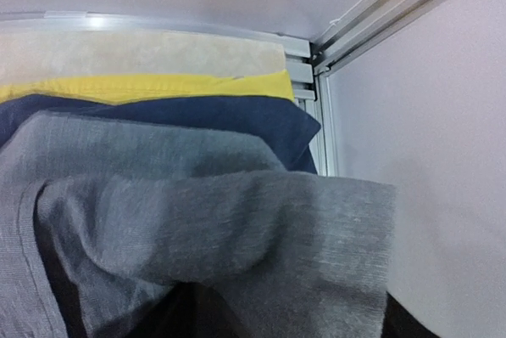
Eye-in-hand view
Lateral shift needed to align the end effector with the grey cloth seen at (292, 245)? (Unit: cm)
0.4cm right
From this vantage point, how far off is the grey cloth seen at (292, 245)? (Unit: cm)
6.9cm
